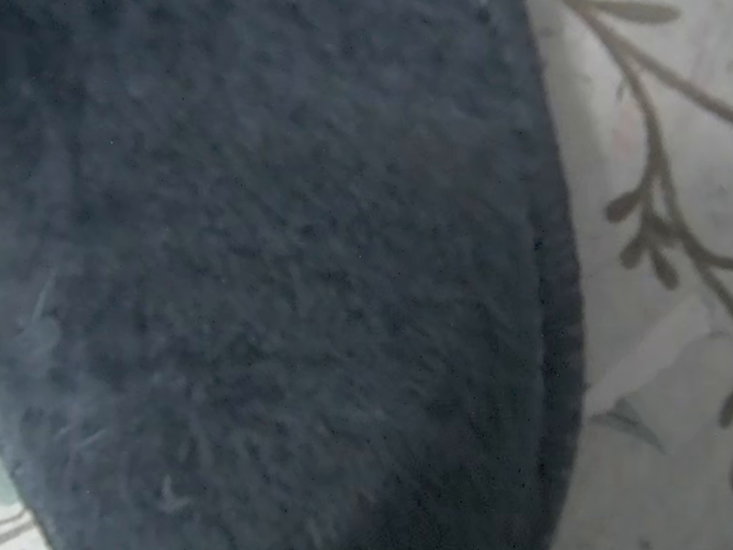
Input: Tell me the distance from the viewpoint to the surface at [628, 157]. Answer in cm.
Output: roughly 7.5 cm
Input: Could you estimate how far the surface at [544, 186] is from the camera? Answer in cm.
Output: roughly 7.5 cm
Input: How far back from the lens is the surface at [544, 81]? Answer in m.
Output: roughly 0.075 m
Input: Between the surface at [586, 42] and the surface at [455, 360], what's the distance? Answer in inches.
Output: roughly 1.6 in
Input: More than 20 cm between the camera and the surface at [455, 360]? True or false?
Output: false
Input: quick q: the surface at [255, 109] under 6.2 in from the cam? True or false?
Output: true
